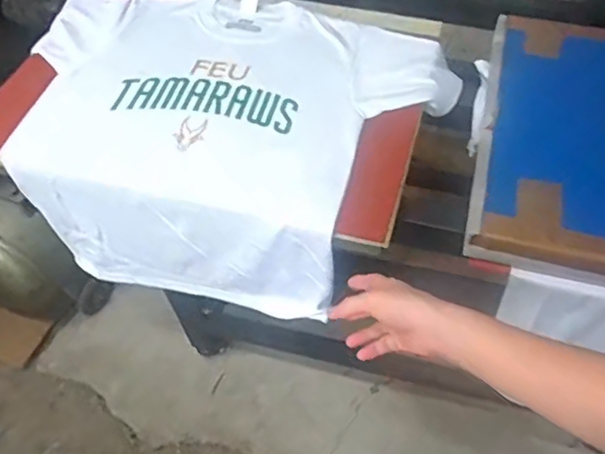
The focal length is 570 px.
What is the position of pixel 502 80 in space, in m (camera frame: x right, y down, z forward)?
(0.287, -0.211, 0.790)

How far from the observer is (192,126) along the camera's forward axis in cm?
77.7

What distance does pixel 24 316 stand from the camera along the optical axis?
149.5 cm

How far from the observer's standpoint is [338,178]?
72.0 centimetres

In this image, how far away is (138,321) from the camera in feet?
4.846

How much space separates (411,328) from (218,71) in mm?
506

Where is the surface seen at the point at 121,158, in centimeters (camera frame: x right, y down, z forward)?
(-23.4, -8.9, 74.6)

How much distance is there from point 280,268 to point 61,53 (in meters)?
0.468

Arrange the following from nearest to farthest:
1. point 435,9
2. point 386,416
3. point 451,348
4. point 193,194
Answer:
point 451,348 → point 193,194 → point 435,9 → point 386,416

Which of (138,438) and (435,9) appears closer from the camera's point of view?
(435,9)

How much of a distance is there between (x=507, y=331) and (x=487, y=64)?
503 mm

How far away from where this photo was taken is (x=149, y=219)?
771 mm

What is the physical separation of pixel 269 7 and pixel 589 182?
0.563 metres

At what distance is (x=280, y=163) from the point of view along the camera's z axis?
2.409 ft

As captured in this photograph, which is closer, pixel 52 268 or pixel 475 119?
pixel 475 119

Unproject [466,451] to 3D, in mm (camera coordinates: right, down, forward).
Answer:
(368, 502, 1269)

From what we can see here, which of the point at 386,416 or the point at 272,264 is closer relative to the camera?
the point at 272,264

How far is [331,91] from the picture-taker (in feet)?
2.630

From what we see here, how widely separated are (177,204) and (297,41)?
12.86 inches

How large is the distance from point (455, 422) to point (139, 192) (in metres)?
0.938

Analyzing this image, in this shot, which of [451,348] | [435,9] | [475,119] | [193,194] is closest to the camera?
[451,348]

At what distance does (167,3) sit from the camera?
3.055 feet

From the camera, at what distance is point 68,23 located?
2.986 ft
